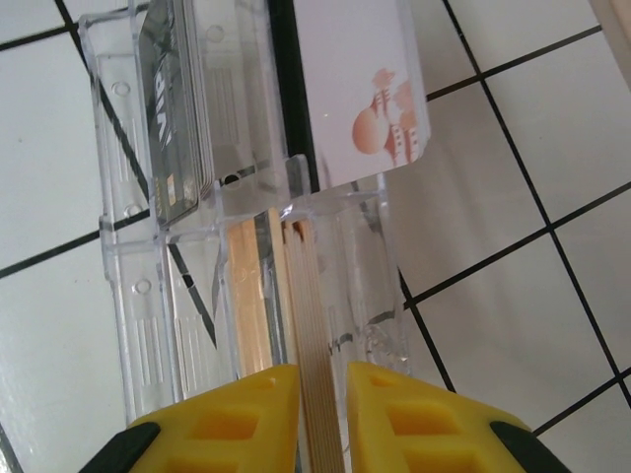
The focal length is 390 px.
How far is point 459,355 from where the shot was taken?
0.213 meters

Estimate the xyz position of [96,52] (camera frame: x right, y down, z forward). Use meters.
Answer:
(-0.108, -0.093, 0.191)

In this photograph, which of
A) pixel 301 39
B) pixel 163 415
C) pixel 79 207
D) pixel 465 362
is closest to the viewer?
pixel 163 415

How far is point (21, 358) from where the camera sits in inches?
6.83

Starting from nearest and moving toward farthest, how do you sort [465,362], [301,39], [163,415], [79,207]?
[163,415], [301,39], [79,207], [465,362]

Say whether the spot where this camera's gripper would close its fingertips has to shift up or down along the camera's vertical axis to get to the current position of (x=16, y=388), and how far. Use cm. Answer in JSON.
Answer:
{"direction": "down", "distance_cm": 3.2}

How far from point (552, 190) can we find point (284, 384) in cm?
22.4

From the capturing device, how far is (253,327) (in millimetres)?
116

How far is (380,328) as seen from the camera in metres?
0.206

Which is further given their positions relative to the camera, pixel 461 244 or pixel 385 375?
pixel 461 244

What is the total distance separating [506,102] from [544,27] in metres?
0.060

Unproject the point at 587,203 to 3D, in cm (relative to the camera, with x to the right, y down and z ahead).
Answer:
(16.8, -2.3, 23.8)

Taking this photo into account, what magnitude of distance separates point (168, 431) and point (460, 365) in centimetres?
18.7

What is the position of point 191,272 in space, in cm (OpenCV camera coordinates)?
(-6.0, 1.5, 18.9)

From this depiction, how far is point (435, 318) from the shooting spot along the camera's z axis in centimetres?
21.2

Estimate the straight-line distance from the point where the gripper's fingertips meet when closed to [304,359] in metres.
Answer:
0.009

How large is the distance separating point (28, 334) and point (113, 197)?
72 mm

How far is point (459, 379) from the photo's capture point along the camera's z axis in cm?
21.2

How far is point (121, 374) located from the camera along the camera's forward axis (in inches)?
7.11

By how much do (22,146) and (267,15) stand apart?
13.6 centimetres

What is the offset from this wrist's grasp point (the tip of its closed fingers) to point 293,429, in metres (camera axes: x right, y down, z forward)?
(-0.006, 0.003, -0.015)

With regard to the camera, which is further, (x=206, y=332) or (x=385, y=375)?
(x=206, y=332)

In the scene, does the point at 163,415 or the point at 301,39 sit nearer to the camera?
the point at 163,415

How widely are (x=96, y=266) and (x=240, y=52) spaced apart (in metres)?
0.126

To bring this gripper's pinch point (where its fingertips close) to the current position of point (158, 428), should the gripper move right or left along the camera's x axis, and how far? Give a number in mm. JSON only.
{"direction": "left", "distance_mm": 27}

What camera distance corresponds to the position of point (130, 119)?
190 mm

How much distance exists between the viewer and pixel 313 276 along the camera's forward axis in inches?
4.03
